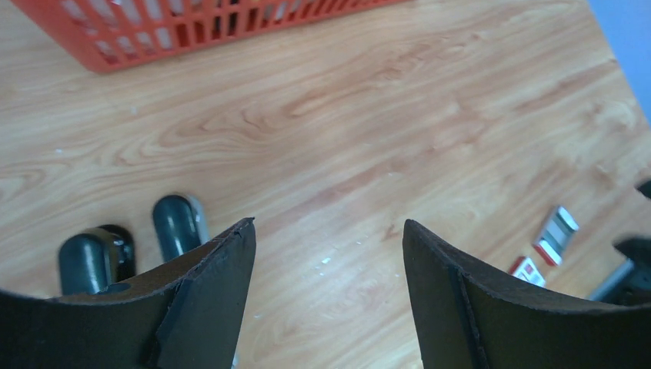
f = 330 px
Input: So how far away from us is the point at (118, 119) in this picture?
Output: I'd estimate 0.286 meters.
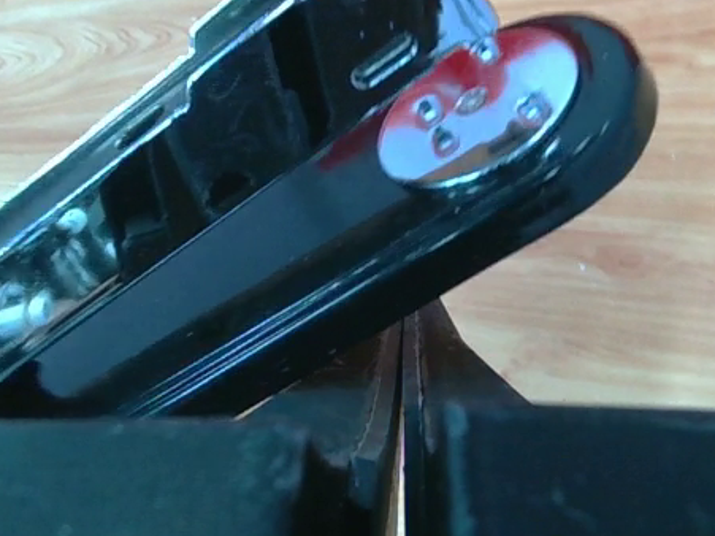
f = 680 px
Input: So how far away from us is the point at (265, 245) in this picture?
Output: I'd estimate 0.096 meters.
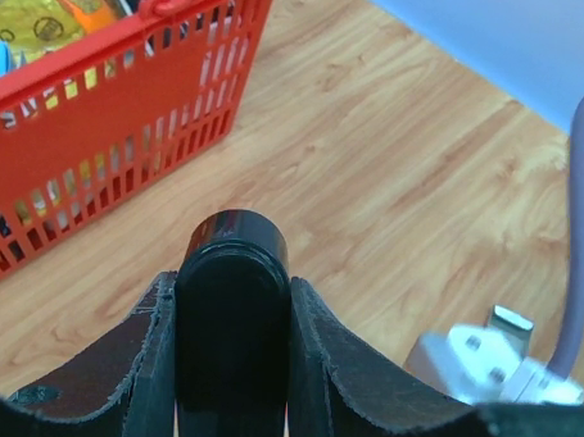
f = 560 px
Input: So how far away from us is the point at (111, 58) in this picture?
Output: I'd estimate 0.347 meters.
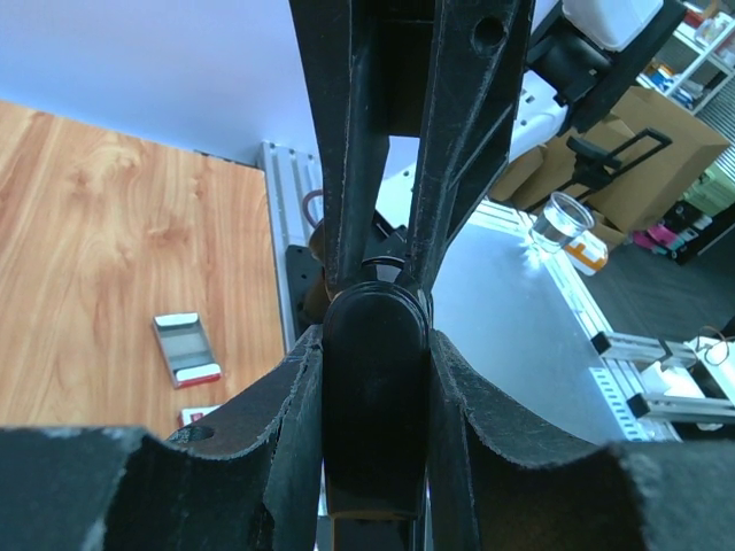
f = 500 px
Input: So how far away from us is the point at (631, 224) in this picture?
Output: I'd estimate 2.989 meters.
